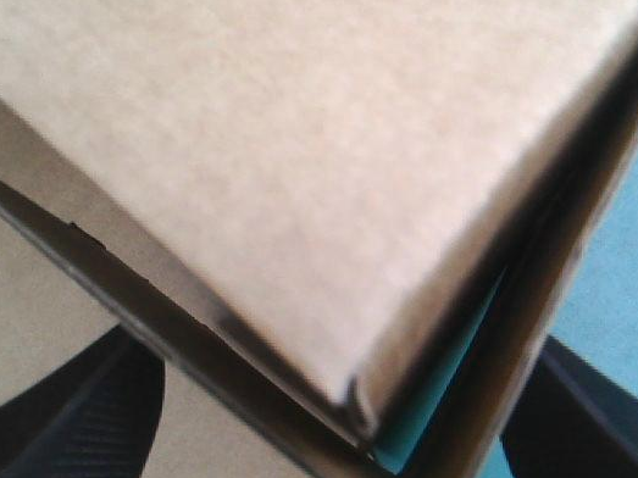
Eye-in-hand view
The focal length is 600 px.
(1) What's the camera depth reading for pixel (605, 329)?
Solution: 248 millimeters from the camera.
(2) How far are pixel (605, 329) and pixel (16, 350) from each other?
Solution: I'd say 256 millimeters.
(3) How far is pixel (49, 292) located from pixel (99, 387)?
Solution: Straight line: 213 millimeters.
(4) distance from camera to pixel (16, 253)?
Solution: I'd estimate 292 millimeters.
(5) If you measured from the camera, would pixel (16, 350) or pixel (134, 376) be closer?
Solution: Going with pixel (134, 376).
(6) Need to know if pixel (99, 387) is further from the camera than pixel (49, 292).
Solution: No.
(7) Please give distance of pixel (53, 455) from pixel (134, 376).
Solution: Estimated: 28 millimeters.
